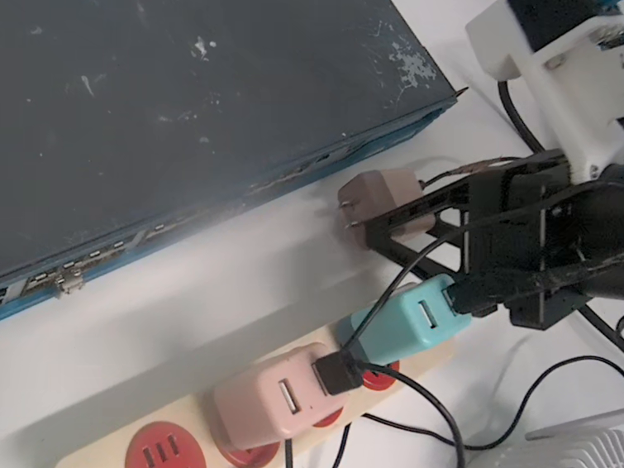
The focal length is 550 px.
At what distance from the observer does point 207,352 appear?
0.29 metres

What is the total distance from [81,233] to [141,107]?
80 mm

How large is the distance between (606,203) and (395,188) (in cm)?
10.8

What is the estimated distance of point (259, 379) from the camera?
22.4cm

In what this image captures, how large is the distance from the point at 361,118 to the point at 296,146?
6.4 centimetres

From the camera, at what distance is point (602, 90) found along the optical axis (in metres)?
0.31

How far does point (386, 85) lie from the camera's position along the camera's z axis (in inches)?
16.23

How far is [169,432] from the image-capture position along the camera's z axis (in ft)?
0.74

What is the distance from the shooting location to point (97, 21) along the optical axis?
284mm

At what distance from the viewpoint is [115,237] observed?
0.776 ft

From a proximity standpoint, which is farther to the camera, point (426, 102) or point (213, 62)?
point (426, 102)

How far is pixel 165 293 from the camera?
289 millimetres

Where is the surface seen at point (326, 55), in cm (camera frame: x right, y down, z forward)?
(0.5, -10.7, 38.9)

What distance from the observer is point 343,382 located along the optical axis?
0.24 meters

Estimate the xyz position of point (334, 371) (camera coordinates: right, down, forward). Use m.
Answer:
(0.007, 0.053, 0.238)

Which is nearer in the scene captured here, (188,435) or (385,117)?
(188,435)

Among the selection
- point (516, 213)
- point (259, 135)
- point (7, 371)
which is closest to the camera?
point (7, 371)

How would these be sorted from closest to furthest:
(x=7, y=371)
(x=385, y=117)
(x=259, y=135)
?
(x=7, y=371), (x=259, y=135), (x=385, y=117)

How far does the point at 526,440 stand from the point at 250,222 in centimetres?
20.1

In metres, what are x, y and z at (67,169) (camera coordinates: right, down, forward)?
(-0.108, -0.028, 0.234)

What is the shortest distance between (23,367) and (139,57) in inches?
6.46

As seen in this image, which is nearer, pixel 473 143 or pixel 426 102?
pixel 426 102

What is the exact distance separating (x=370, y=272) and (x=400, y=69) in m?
0.14
